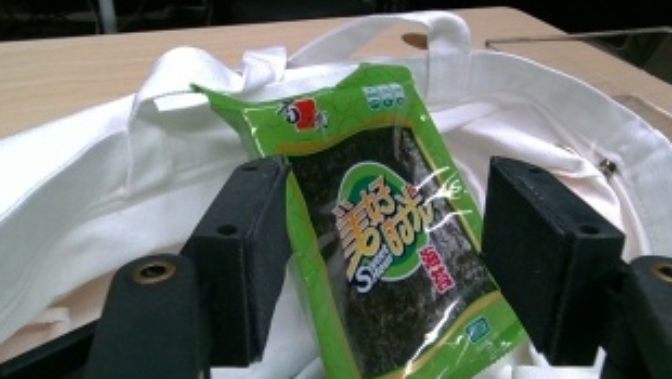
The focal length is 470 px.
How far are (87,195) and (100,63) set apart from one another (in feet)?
0.969

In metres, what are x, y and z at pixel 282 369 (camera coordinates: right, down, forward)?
(-0.020, 0.070, 0.183)

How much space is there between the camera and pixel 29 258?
5.46 inches

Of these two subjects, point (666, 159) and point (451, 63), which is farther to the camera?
point (451, 63)

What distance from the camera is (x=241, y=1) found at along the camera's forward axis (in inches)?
44.52

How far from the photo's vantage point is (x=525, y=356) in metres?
0.208

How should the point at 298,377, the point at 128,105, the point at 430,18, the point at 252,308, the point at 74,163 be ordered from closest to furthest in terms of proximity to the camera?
the point at 252,308, the point at 74,163, the point at 298,377, the point at 128,105, the point at 430,18

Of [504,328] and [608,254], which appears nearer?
[608,254]

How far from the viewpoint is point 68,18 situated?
5.972 ft

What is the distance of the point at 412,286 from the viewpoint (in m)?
0.191

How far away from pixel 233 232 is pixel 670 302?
66mm

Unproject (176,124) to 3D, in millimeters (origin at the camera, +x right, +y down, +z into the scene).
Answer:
(-64, -26, 194)

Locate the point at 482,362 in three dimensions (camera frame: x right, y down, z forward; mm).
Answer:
(61, 72, 191)

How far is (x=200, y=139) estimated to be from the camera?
206 mm

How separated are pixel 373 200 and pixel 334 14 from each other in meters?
1.079

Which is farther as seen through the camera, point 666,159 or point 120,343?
point 666,159

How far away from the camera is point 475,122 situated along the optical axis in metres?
0.281

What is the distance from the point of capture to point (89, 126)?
0.200 metres

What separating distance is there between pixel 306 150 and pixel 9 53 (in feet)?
1.179

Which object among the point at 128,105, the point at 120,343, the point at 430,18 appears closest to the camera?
the point at 120,343

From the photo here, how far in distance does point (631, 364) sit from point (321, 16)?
46.71 inches

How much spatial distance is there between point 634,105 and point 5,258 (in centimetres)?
55.0

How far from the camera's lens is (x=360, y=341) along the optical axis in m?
0.171
